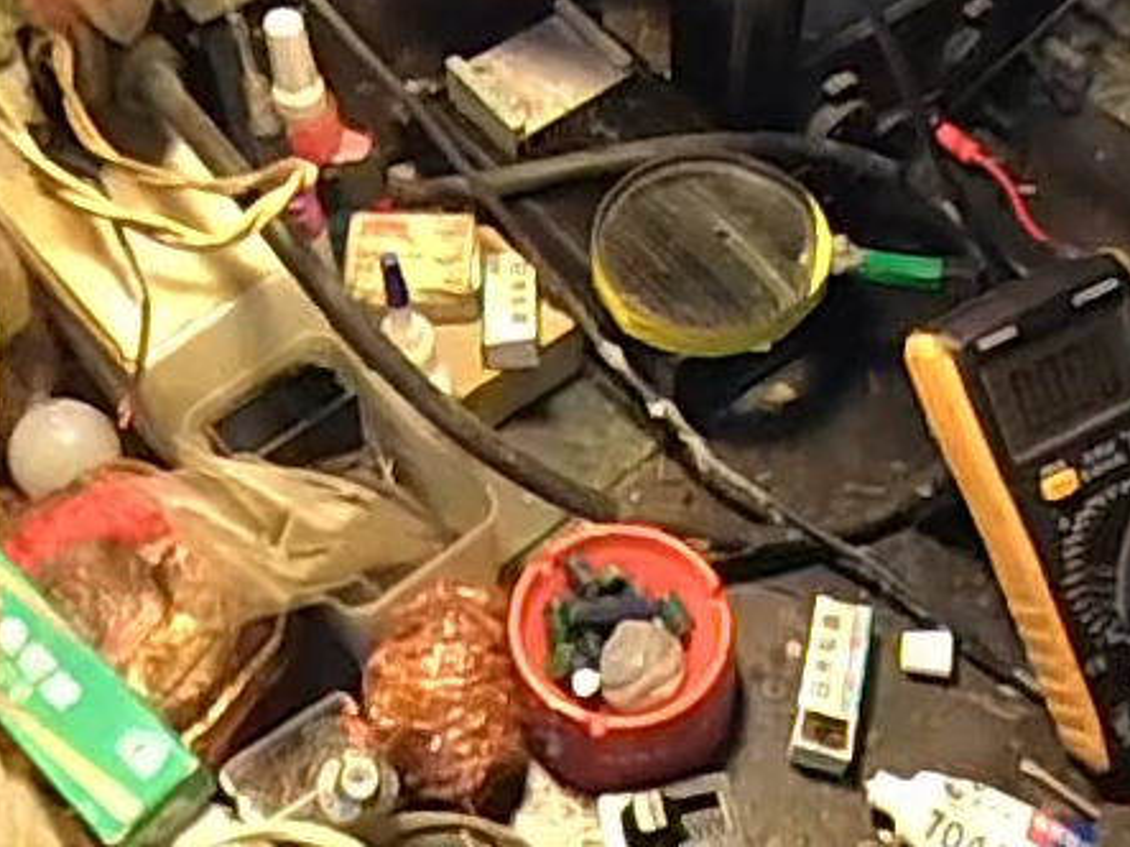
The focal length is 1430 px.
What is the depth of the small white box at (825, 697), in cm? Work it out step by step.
Endpoints: (846, 600), (817, 771)
Physical span ~ 6.5 cm
Span in the image = sqrt((846 - 817)**2 + (771 - 600)**2) = 173 px
Depth = focal length * physical span / span in the image = 1430 * 6.5 / 173 = 53.7 cm
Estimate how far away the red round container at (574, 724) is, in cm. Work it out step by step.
Endpoints: (622, 523), (622, 789)
Physical span ~ 9.8 cm
Span in the image = 789 - 523 = 266 px
Depth = focal length * physical span / span in the image = 1430 * 9.8 / 266 = 52.7 cm
